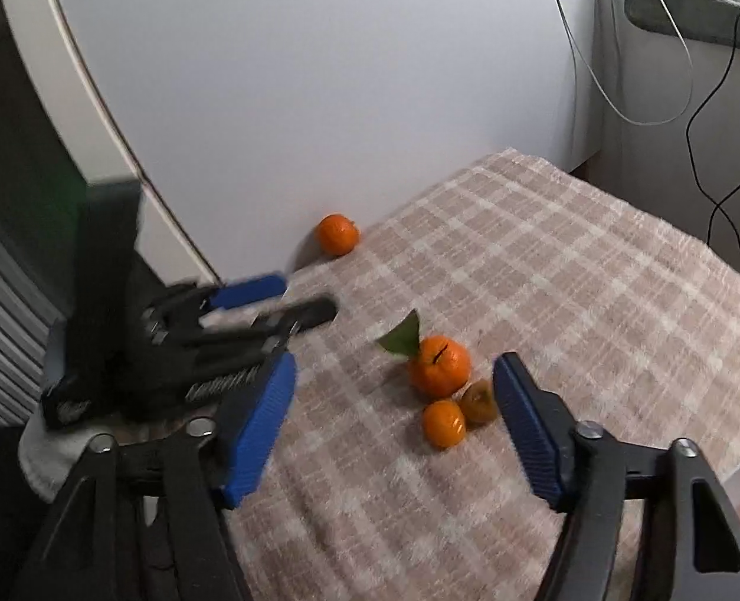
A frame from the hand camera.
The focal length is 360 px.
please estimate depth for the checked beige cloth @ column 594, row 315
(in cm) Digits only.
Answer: 21.6
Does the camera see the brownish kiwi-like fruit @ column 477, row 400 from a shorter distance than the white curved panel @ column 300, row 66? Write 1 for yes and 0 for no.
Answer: 1
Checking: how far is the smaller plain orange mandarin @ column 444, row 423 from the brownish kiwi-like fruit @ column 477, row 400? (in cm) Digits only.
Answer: 2.3
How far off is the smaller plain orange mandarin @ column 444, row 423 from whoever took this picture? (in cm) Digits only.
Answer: 19.2
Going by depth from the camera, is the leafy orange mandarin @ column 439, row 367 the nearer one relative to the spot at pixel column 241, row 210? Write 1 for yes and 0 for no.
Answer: 1
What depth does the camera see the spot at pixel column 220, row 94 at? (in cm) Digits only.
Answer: 23.0
